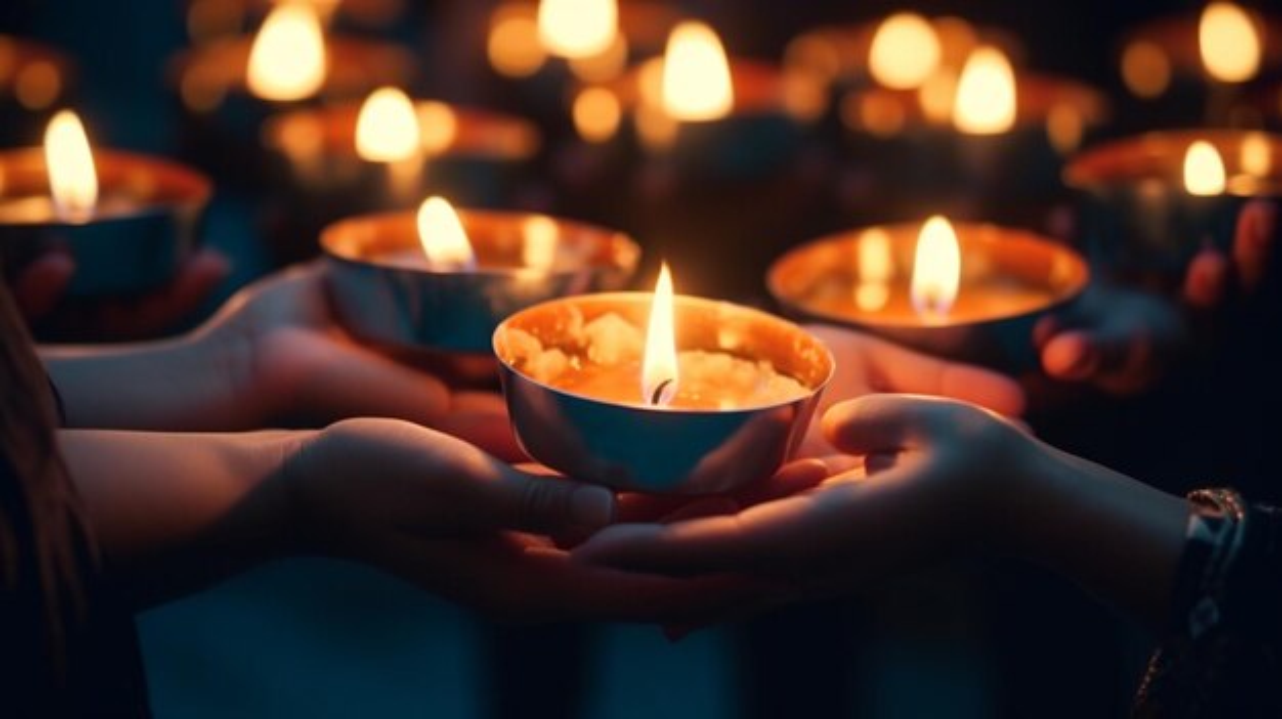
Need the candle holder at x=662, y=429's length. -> 3.1 inches
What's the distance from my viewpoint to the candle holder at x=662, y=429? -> 18.7 inches
